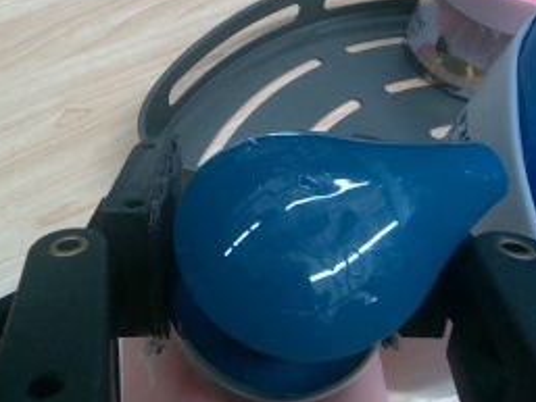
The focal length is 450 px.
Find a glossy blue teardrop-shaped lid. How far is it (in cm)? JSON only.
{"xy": [326, 221], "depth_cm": 7.3}
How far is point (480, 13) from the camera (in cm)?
23.4
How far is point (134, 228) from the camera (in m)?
0.077
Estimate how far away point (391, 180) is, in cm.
7.7
